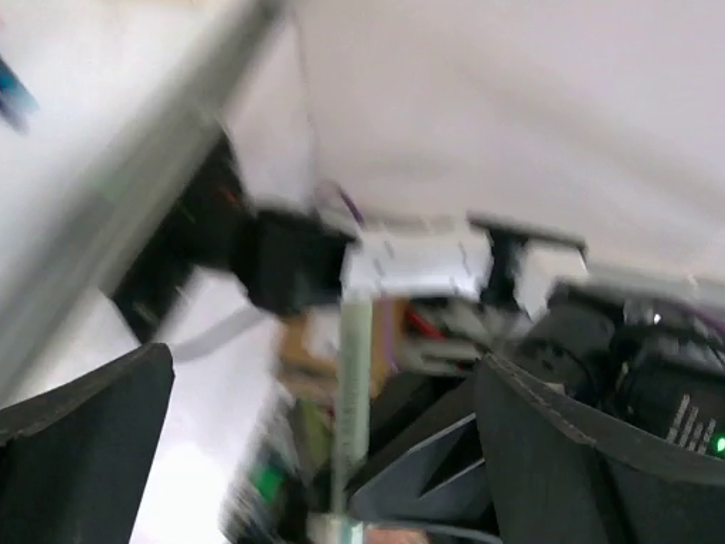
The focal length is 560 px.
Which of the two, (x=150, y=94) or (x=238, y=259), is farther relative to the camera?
(x=238, y=259)

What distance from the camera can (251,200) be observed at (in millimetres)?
604

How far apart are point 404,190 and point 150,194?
41.8 centimetres

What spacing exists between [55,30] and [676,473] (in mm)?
357

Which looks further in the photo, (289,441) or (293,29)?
(289,441)

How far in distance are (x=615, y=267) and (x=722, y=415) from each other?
55.3 centimetres

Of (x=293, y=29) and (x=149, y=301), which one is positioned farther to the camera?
(x=293, y=29)

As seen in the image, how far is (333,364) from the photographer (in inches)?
32.12

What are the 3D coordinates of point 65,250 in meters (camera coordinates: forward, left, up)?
(0.353, 0.192, 0.014)

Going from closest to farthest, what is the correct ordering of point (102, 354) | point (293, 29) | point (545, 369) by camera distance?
point (545, 369)
point (102, 354)
point (293, 29)

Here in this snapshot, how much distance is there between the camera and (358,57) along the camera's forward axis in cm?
64.9

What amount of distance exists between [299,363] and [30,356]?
50.8 centimetres

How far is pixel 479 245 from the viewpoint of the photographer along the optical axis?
49.6 centimetres

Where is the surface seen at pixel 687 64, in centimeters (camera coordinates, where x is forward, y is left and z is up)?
(55.1, -31.2, 19.9)

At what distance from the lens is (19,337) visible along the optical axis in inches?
12.91

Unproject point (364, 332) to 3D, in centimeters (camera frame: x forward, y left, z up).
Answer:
(19.6, -0.1, -2.1)

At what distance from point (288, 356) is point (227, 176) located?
1.215 feet

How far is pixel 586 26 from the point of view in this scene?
553mm

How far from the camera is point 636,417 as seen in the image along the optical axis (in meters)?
0.269

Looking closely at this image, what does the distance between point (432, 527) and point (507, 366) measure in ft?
0.346

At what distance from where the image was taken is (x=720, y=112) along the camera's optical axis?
0.574 meters

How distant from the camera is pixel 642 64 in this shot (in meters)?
0.564

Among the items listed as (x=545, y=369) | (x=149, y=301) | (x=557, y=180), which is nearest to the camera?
(x=545, y=369)
